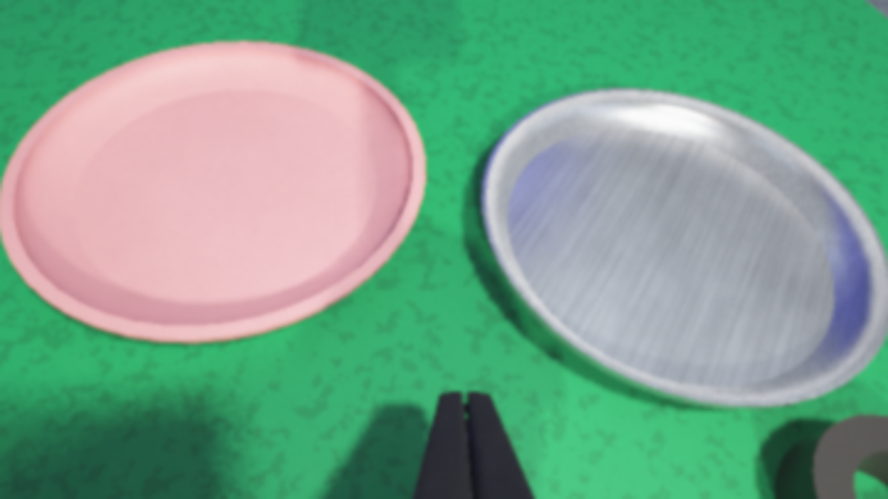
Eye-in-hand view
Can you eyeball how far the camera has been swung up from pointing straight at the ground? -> Approx. 38 deg.
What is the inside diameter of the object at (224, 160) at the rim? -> Approx. 5.8 inches.
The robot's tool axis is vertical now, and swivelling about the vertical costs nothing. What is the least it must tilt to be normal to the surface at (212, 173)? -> Approx. 0 deg.
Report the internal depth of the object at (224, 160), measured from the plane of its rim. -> Approx. 0.5 inches.
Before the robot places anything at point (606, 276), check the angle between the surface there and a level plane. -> Approx. 0 deg.
